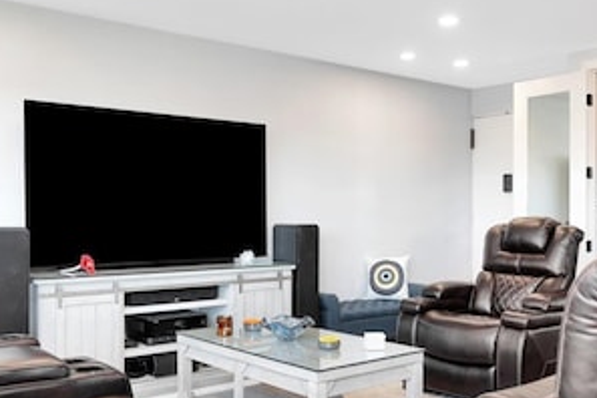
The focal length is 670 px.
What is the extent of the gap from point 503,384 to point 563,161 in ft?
8.13

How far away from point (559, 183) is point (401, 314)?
7.02 feet

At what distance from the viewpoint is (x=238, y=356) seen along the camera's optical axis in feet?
11.3

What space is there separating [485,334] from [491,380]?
264mm

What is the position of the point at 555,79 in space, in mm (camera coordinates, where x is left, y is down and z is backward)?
(-2157, -998, -5553)

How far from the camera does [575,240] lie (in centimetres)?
450

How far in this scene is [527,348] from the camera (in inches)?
146

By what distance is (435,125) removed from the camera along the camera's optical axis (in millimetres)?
6993

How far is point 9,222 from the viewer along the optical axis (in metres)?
4.35

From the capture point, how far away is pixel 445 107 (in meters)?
7.09

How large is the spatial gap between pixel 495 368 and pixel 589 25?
8.70 feet

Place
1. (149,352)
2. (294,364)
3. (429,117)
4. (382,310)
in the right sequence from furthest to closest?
(429,117)
(382,310)
(149,352)
(294,364)

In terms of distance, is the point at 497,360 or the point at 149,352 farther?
the point at 149,352

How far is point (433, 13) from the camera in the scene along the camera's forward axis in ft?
15.0

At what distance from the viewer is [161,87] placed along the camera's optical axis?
5.06 metres

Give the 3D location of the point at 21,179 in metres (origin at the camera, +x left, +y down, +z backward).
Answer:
(1.79, -0.12, -4.40)

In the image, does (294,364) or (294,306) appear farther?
(294,306)

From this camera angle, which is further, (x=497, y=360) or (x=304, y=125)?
(x=304, y=125)

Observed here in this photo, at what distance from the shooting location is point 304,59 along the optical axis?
5.92m

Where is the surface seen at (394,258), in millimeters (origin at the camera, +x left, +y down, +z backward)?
(-850, 521, -5837)

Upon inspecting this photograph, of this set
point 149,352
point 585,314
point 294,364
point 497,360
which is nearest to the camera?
point 585,314

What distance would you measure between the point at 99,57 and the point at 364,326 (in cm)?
282

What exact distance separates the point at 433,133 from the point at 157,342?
3750 mm
